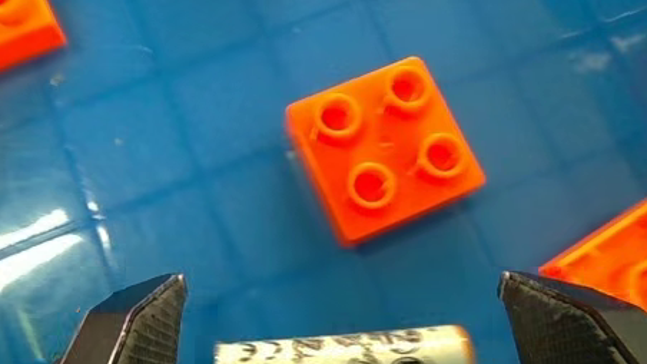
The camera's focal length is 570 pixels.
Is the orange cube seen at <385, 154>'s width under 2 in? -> Yep.
